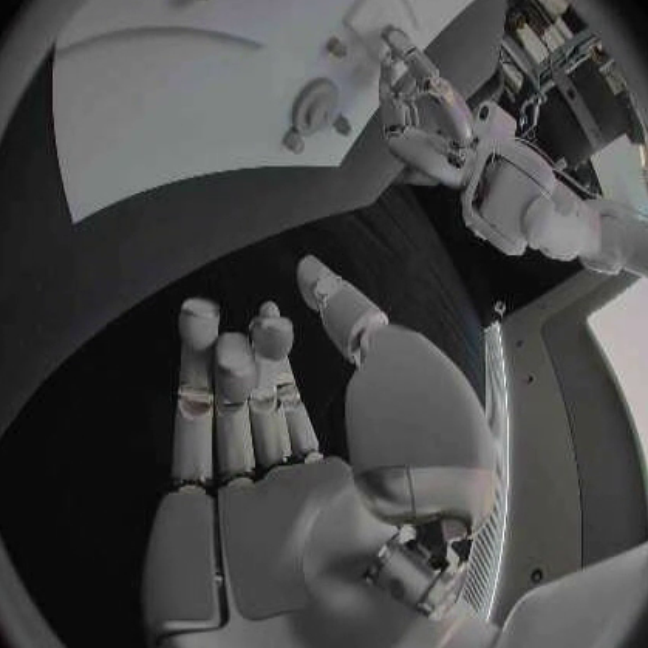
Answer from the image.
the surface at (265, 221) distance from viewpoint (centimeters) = 34.5
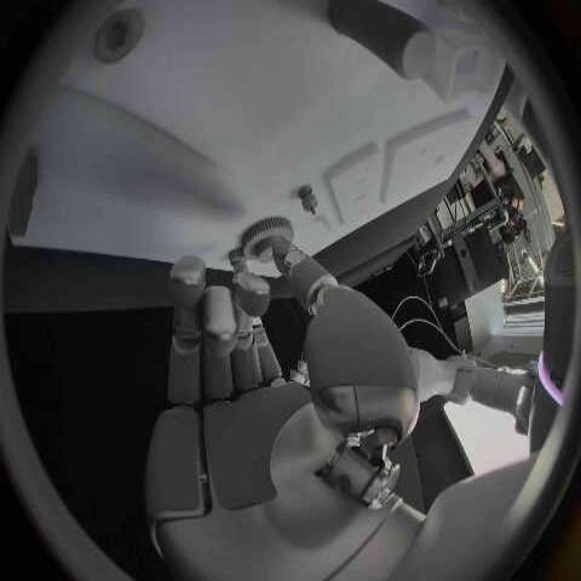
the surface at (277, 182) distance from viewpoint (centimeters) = 11.8
